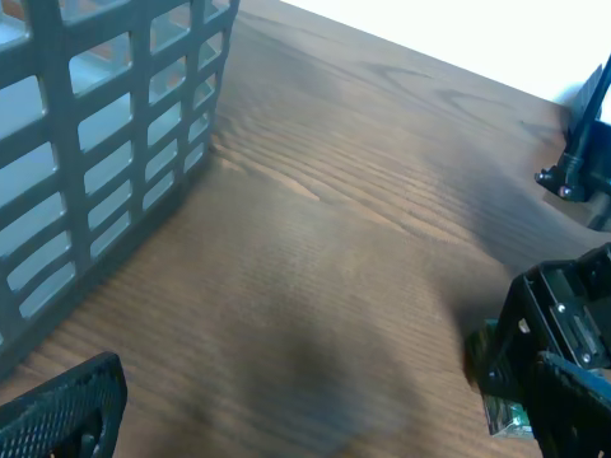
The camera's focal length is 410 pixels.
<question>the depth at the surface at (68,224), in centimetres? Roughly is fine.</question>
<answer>I'd estimate 16 cm.</answer>
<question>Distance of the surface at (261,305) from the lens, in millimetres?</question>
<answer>The depth is 252 mm.</answer>
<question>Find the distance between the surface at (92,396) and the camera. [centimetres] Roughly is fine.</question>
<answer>I'd estimate 9 cm.</answer>
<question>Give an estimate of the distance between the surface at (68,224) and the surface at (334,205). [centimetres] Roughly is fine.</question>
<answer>About 20 cm apart.</answer>
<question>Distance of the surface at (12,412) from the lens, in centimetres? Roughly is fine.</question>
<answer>Close to 7 cm.</answer>
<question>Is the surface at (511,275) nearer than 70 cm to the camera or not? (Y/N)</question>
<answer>Y</answer>
